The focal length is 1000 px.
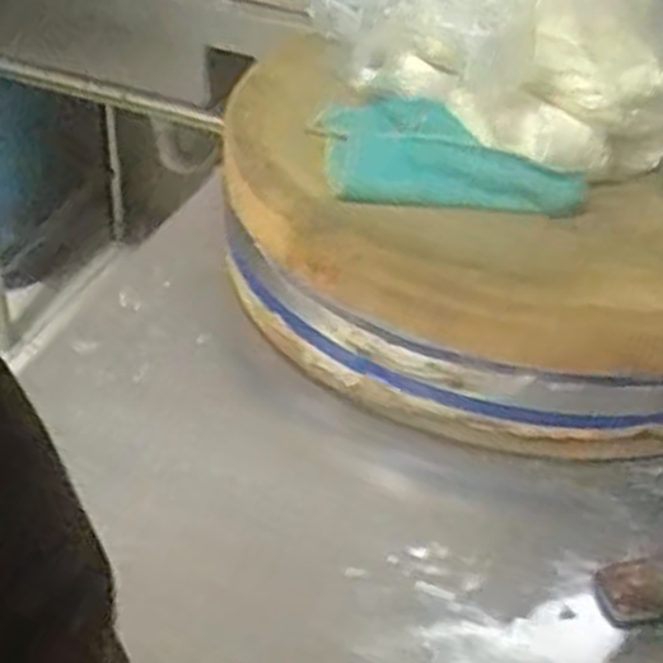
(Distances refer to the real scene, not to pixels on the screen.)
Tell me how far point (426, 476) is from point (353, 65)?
30.8cm

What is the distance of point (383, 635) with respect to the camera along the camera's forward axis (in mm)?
537

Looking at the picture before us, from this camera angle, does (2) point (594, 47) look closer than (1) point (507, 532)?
No

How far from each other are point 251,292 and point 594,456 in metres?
0.26

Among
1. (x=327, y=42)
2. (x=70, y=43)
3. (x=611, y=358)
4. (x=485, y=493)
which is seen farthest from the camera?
(x=70, y=43)

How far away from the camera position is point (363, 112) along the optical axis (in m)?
0.74

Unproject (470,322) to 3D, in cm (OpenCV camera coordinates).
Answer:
(8.1, -0.5, 58.8)

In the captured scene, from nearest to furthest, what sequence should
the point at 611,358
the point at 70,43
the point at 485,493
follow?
the point at 611,358
the point at 485,493
the point at 70,43

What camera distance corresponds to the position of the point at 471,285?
23.42 inches

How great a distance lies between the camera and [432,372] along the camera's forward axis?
0.61 m

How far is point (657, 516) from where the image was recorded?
0.61 meters

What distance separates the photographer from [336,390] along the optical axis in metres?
0.67

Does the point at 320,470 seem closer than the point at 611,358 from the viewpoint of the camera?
No

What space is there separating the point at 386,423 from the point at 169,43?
0.83 meters

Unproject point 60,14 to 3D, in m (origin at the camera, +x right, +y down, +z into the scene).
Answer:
(-0.372, -0.434, 1.363)

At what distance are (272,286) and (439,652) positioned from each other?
259 millimetres

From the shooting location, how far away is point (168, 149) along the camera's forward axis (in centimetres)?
169.8

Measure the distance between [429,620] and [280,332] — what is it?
228 mm

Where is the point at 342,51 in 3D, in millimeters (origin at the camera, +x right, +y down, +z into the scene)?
(9, -210, 750)

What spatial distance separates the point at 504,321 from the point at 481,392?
0.165ft

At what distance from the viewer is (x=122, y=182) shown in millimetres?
1962

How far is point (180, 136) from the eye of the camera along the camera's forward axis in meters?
1.68

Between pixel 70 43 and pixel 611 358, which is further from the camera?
pixel 70 43
